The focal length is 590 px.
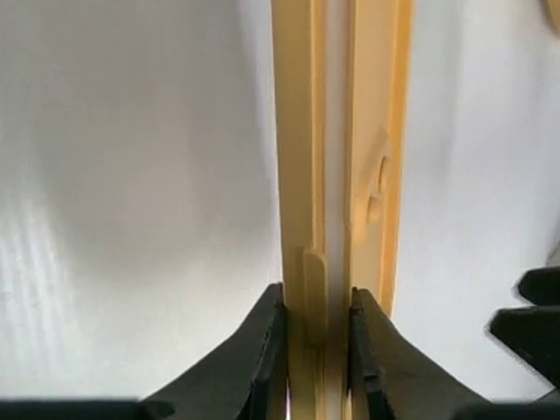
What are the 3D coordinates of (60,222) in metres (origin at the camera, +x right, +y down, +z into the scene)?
(-0.077, 0.005, 0.213)

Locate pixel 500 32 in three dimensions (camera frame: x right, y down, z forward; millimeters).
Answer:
(131, -105, 338)

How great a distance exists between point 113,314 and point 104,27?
106mm

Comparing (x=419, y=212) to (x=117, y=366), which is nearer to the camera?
(x=117, y=366)

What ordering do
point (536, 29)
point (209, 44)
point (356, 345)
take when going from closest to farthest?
point (356, 345), point (209, 44), point (536, 29)

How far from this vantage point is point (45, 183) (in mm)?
208

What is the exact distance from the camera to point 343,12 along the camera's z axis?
4.17 inches

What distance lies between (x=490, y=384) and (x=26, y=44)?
379 mm

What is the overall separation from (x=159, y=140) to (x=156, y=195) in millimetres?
22

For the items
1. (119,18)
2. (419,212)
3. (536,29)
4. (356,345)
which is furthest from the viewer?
(536,29)

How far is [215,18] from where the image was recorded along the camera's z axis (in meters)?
0.231

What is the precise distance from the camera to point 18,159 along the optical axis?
0.201 meters

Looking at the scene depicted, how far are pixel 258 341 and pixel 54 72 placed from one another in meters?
0.139

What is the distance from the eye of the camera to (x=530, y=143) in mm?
383

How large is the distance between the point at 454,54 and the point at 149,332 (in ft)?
0.705

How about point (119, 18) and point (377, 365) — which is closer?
point (377, 365)

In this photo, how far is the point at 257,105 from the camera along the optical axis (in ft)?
0.821

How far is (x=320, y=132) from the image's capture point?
109mm

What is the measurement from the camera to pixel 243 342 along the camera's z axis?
10.3 centimetres

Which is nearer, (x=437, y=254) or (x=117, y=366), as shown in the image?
(x=117, y=366)

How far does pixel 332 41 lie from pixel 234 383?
6.2 cm

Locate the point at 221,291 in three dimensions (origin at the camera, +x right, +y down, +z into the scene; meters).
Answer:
(-0.025, 0.036, 0.260)

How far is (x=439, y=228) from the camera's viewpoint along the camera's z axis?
1.128ft
